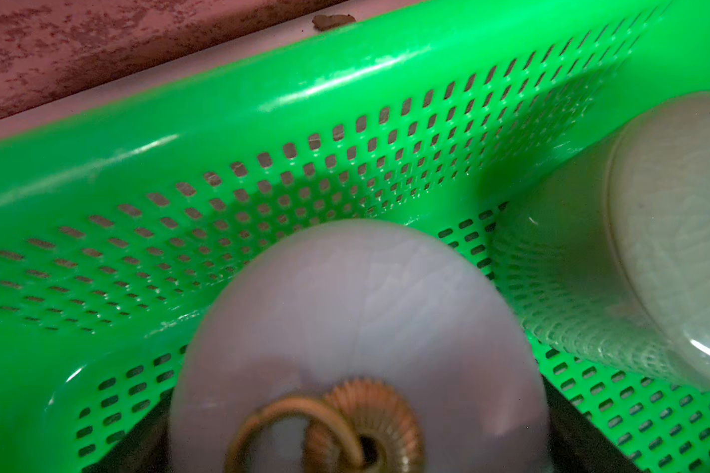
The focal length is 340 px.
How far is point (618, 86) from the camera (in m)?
0.148
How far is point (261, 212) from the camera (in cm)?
11.4
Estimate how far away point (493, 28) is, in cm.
9.2
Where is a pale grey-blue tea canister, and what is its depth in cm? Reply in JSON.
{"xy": [350, 305], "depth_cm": 7.0}
